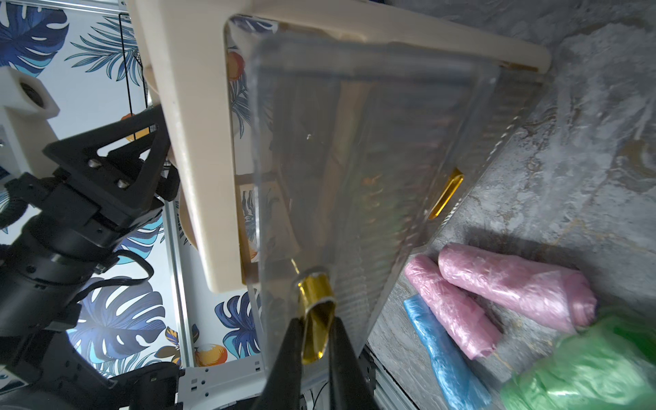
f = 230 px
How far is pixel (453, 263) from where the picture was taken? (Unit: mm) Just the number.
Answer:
223
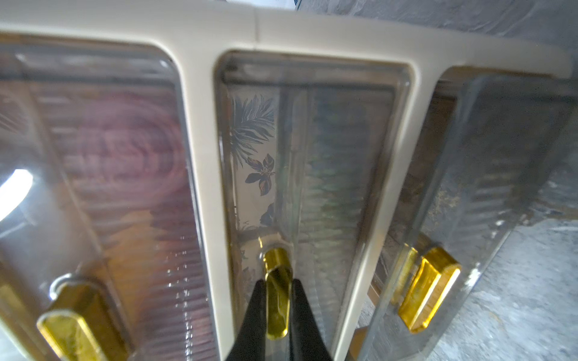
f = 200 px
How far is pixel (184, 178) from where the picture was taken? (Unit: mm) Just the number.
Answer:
67
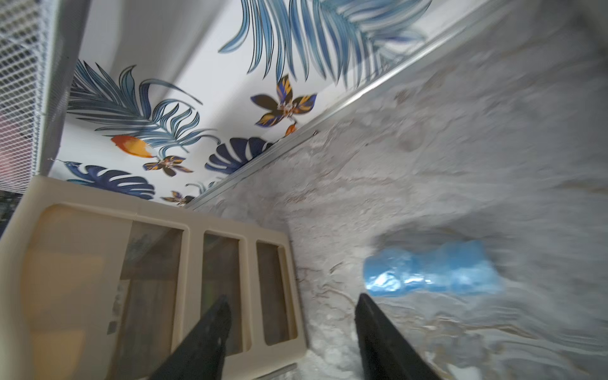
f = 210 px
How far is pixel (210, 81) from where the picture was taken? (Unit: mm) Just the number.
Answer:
373
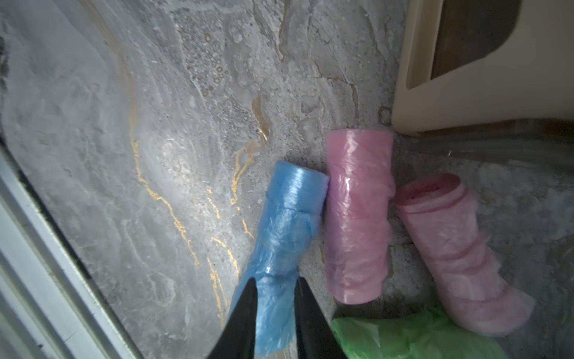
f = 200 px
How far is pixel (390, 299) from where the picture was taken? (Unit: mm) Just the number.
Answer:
158
